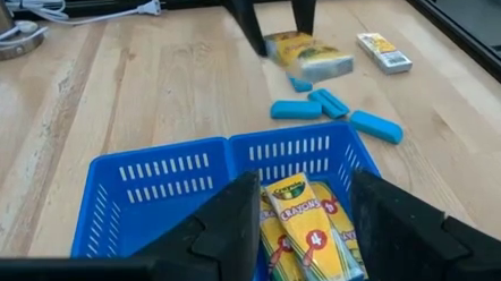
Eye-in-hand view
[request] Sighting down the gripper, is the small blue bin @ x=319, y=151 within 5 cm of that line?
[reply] no
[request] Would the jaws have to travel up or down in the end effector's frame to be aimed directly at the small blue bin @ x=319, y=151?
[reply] down
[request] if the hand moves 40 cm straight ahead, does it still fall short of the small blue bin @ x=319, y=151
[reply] no
